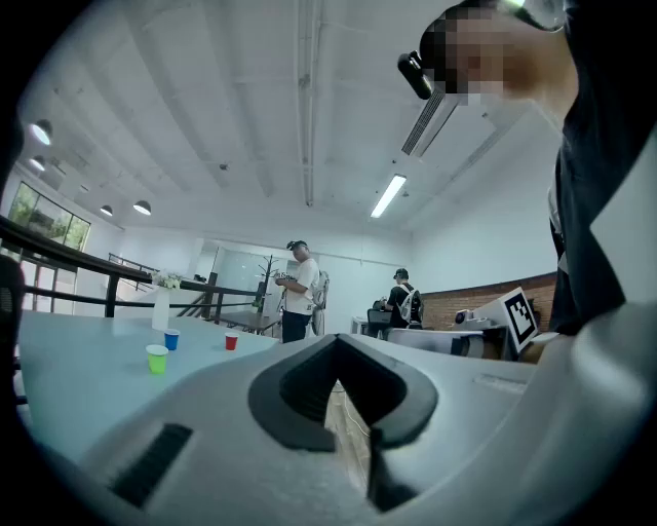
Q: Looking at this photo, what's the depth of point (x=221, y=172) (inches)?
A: Roughly 119.4 inches.
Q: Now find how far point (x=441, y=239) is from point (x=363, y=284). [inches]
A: Roughly 81.8 inches.
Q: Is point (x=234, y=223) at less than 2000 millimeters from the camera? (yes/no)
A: No.
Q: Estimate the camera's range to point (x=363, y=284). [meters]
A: Roughly 3.768 meters.
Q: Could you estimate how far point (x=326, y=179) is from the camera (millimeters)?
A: Roughly 3138 millimeters.
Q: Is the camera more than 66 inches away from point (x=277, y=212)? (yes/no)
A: Yes.
